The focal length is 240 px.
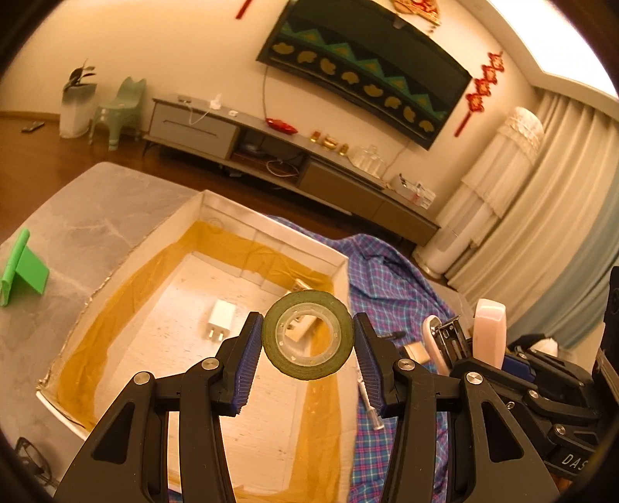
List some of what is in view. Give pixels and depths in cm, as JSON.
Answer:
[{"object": "green tape roll", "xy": [308, 370], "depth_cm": 10.8}, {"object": "white box", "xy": [341, 271], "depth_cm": 33.0}, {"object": "white plug", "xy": [219, 319], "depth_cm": 28.2}]

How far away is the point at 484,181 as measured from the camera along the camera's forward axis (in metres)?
1.43

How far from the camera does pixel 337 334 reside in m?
0.12

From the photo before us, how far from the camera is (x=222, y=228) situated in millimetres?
322

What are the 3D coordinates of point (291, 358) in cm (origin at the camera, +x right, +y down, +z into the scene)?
(-0.7, 5.1, 11.1)

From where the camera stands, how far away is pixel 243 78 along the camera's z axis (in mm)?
1287

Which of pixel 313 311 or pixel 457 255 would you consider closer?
pixel 313 311

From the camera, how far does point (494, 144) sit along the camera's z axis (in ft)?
4.37

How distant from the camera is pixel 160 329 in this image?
9.77 inches

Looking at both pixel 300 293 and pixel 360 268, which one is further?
pixel 360 268

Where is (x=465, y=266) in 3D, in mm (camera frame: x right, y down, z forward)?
(1443, 84, 1807)

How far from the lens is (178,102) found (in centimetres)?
111.1

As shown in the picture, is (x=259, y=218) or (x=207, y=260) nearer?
(x=259, y=218)

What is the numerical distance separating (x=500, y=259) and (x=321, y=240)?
6.161 feet

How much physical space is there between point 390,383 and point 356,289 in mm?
422

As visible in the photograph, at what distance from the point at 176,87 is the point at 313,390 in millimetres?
1978

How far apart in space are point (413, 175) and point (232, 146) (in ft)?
4.81

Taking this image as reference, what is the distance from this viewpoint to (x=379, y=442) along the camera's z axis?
251 millimetres
